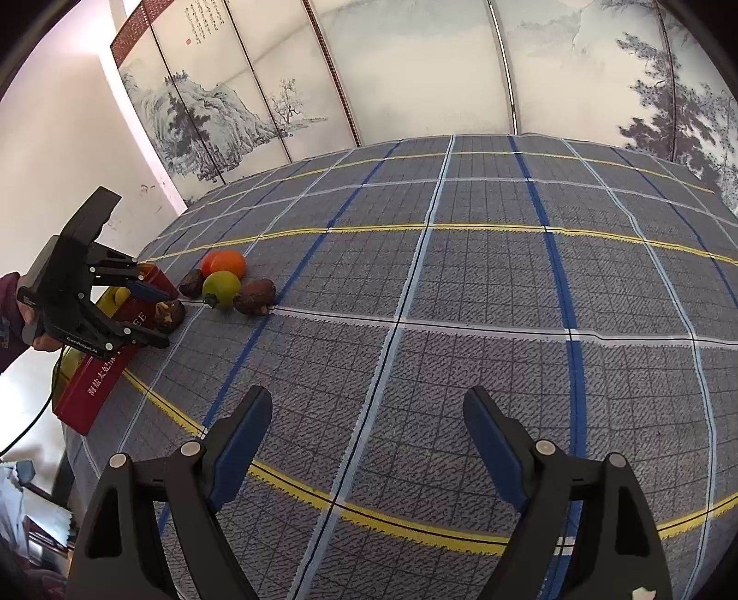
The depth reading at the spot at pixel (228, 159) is 120.8 centimeters.
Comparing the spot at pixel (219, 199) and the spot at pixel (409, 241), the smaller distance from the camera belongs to the spot at pixel (409, 241).
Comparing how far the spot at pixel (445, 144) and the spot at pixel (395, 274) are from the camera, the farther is the spot at pixel (445, 144).
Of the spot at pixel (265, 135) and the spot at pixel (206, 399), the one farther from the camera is the spot at pixel (265, 135).
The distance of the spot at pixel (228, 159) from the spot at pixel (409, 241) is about 145.3 centimeters.
